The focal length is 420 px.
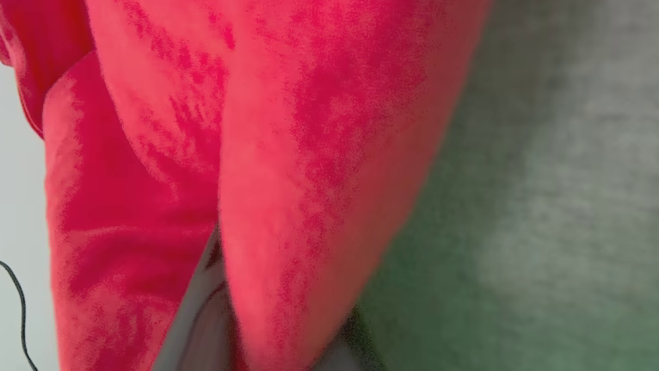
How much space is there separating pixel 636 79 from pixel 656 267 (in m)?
0.027

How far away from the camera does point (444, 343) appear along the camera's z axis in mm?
98

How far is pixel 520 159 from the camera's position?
3.04 inches

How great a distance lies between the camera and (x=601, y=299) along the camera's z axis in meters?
0.074

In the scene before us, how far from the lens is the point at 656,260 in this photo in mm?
67

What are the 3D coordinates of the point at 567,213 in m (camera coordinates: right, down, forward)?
(0.038, 0.004, 0.074)

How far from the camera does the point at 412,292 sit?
0.099m

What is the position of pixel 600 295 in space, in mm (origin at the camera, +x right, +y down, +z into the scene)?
(43, 18, 74)

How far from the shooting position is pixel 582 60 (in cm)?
6.7

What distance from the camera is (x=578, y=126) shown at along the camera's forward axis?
0.229ft

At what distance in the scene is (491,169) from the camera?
81mm

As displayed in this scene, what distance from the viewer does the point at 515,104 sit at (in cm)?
7.5

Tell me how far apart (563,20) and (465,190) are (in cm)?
3.3

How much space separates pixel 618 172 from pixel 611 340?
0.028 meters

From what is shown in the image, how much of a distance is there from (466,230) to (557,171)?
2.1cm

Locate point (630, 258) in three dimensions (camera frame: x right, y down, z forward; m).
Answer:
(0.045, 0.011, 0.070)

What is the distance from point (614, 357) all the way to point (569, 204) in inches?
1.05
